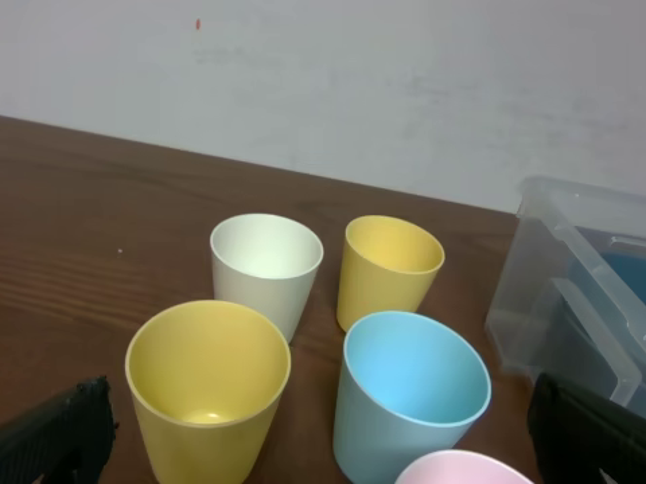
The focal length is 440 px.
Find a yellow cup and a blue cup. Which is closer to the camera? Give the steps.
Yellow cup: pixel (392, 253), depth ≈ 35.9 cm
Blue cup: pixel (415, 387), depth ≈ 27.2 cm
Comparison: 27.2 < 35.9
Answer: blue cup
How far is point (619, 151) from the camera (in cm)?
53.7
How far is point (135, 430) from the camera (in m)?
0.257
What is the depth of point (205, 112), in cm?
56.8
